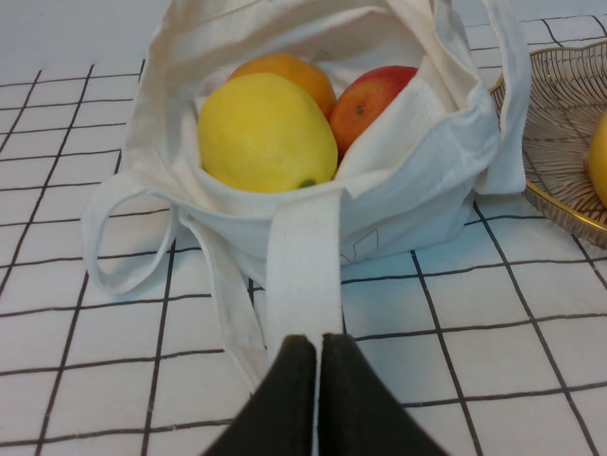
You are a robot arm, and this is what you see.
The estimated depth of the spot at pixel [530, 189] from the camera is 313 millimeters.
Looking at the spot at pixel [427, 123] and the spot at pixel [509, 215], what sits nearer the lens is the spot at pixel [427, 123].
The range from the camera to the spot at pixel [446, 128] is 256 millimeters.
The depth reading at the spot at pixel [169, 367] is 283 millimeters.
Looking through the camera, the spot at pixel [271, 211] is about 251 millimeters away.
